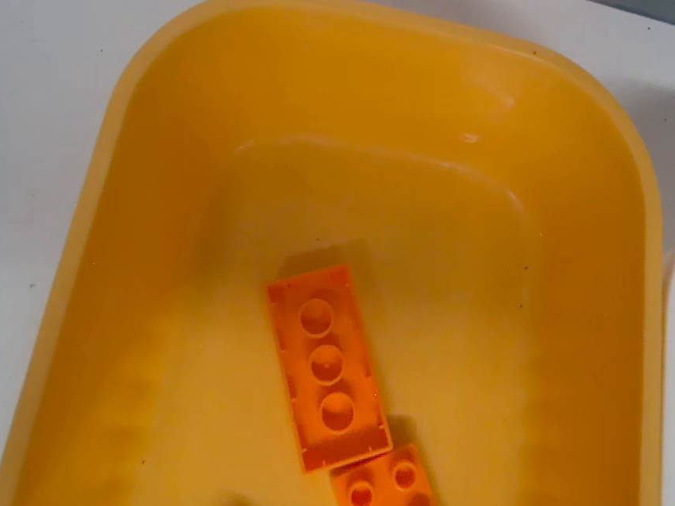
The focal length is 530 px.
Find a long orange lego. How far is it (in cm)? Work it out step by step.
Pixel: (314, 306)
Edges: (285, 379), (369, 358)
Size in pixels = √((369 - 285)² + (379 - 358)²) = 87 px
Real size ≈ 3.0 cm
Distance from the camera = focal length × real size / size in pixels = 530 × 3.0 / 87 = 18.3 cm
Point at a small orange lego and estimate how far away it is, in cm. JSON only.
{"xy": [387, 502], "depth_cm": 18.1}
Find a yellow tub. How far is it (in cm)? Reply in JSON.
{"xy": [319, 130], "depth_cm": 20.9}
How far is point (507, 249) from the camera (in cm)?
21.5
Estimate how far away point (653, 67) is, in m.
0.250
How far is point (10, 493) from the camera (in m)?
0.123
